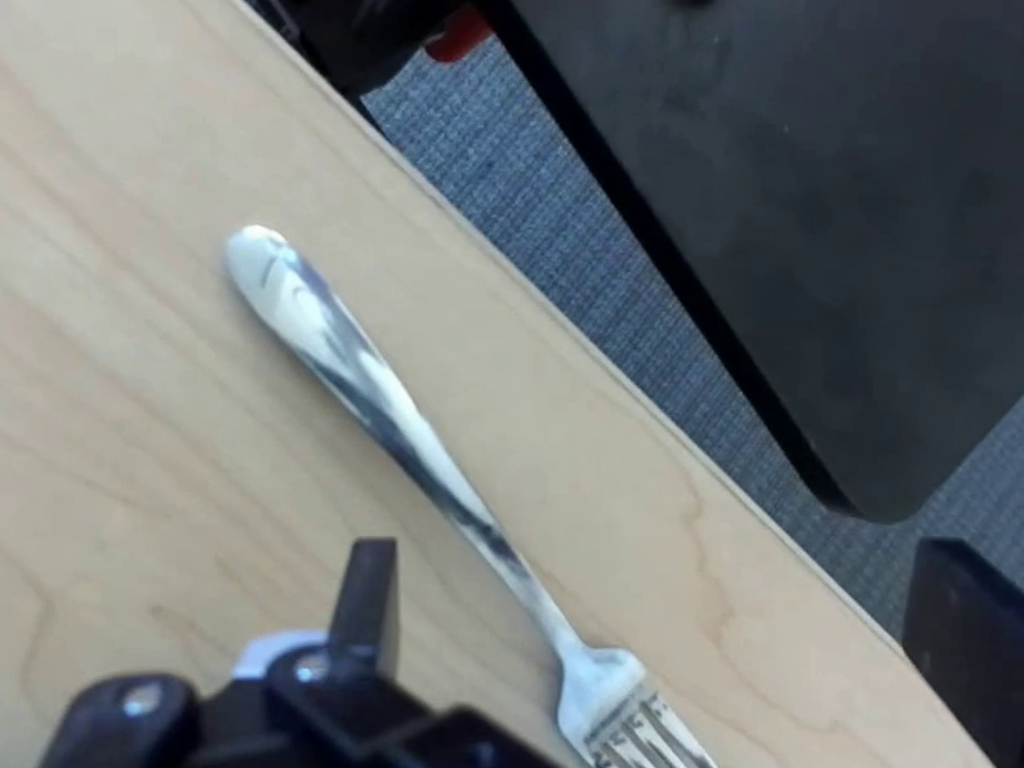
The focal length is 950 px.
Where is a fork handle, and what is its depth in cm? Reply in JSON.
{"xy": [285, 288], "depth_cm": 17.8}
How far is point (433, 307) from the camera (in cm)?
19.4
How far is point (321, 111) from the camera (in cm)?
18.3
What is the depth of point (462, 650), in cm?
20.4
